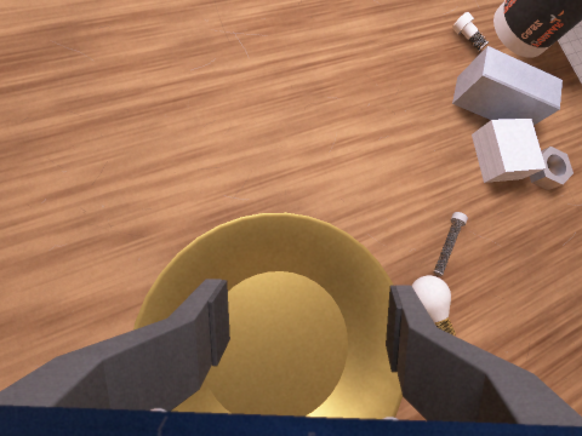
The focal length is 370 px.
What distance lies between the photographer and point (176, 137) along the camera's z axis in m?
0.282

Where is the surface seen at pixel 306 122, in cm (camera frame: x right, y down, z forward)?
(1.3, -7.7, 30.1)

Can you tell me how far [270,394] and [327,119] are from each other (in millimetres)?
209

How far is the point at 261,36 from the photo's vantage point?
314 mm

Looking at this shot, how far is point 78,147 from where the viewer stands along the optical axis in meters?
0.270

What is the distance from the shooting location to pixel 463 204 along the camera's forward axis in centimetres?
30.7

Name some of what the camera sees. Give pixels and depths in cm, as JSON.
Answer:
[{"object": "block", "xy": [508, 150], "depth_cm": 29.3}, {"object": "plate", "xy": [287, 319], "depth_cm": 25.9}, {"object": "nut", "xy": [555, 166], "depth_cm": 32.3}, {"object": "bulb", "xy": [435, 300], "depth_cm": 25.2}, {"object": "bolt", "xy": [450, 241], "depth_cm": 28.6}]

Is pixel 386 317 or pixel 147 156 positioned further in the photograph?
pixel 147 156

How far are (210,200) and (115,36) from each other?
0.143 meters

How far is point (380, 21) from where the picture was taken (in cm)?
33.8

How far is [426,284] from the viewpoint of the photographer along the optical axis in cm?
25.8

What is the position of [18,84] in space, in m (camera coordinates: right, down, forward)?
(-0.182, -0.091, 0.274)

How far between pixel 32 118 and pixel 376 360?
0.284 meters

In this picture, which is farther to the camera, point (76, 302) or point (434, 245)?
point (434, 245)

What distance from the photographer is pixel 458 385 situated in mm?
83

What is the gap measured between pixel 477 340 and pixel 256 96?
0.851 feet

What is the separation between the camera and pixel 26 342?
0.239m

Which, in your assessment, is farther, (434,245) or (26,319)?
(434,245)
